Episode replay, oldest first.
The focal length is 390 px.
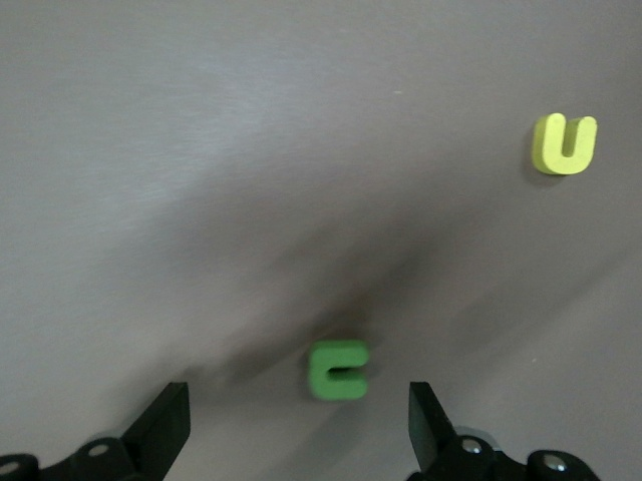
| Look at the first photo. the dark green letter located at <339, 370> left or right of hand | right |
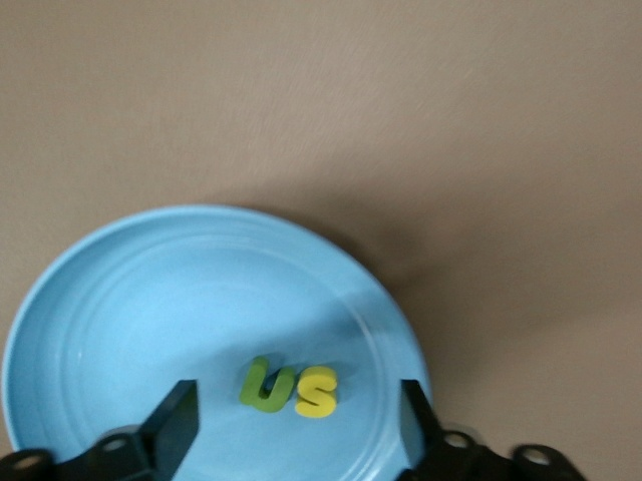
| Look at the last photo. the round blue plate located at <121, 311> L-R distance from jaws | left by 0.09 meters |
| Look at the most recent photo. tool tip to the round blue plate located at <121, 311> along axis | 0.03 meters |
